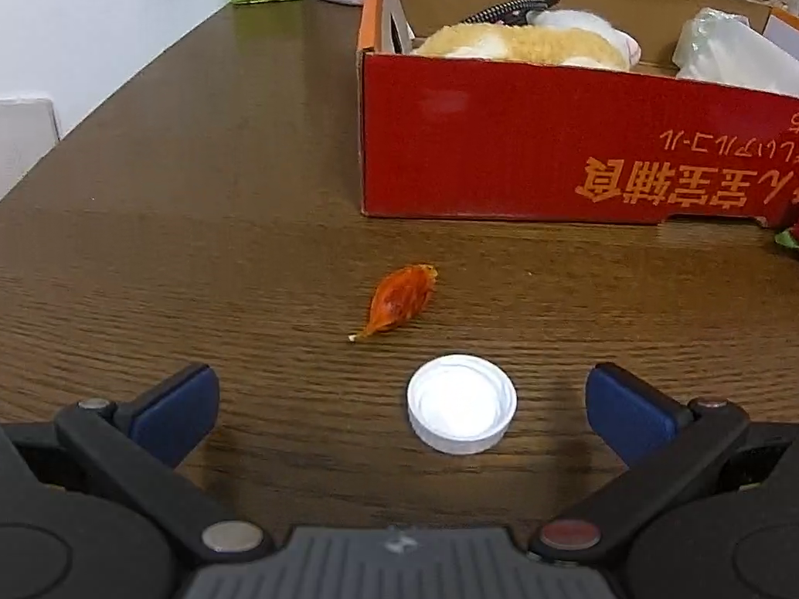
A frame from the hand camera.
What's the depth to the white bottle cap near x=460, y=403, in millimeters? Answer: The depth is 152 millimeters.
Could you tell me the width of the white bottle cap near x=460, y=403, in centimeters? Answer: Something like 3.1 centimeters.
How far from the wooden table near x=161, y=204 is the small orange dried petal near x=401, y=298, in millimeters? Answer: Just about 129 millimeters.
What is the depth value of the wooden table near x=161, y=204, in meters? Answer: 0.247 meters or so.
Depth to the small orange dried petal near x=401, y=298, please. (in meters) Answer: It's roughly 0.187 meters from the lens.
